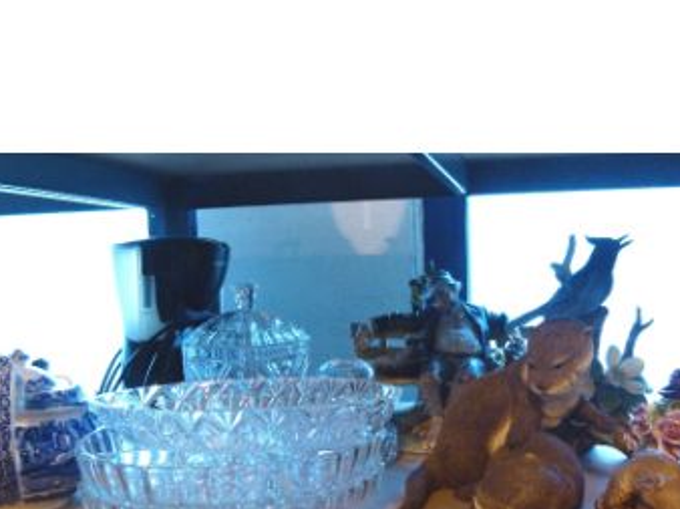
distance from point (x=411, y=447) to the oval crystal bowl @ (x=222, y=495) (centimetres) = 32.6
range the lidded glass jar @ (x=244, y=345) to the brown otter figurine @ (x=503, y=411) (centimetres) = 38.1
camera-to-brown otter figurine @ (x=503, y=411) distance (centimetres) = 78.3
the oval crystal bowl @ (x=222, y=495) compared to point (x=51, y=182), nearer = oval crystal bowl @ (x=222, y=495)
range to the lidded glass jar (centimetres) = 103.0
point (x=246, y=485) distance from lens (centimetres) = 70.5
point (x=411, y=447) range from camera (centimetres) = 98.9
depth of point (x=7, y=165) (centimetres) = 98.9
